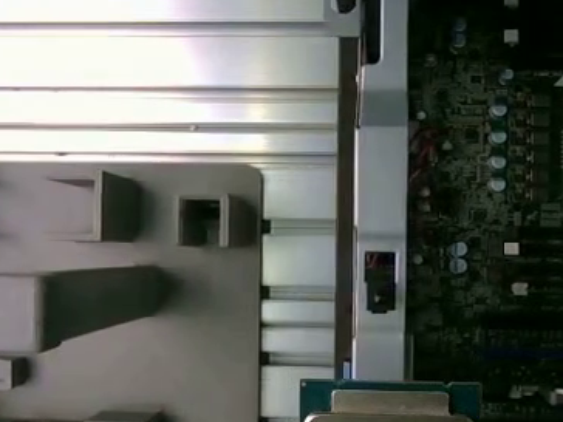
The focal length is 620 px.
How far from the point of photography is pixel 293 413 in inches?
14.26

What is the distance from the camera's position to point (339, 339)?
0.346 m

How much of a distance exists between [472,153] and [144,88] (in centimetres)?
20.0

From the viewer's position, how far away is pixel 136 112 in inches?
15.32

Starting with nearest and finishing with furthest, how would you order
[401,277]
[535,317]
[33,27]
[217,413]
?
[401,277], [535,317], [217,413], [33,27]

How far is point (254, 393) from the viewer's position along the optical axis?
0.362 m

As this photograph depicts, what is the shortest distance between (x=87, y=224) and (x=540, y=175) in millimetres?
265

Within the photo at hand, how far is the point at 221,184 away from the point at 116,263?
3.12 inches

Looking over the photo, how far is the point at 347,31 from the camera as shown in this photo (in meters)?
0.215

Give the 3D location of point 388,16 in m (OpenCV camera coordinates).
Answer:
(0.037, -0.067, 0.213)

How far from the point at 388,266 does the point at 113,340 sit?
0.236 m

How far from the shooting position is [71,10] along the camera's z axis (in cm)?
40.0

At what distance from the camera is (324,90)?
370 millimetres

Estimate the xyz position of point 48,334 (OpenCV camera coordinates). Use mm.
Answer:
(-88, 47, 241)

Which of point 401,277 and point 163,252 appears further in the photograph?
point 163,252

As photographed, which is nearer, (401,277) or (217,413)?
(401,277)

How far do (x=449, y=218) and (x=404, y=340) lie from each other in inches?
6.28

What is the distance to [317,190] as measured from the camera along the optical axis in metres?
0.367

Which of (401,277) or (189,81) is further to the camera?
(189,81)

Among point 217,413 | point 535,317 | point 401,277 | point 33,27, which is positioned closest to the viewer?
point 401,277

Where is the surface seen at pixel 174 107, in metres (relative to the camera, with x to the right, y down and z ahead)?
(-0.064, -0.062, 0.385)

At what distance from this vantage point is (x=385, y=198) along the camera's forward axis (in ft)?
0.637

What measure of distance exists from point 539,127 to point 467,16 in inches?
2.92
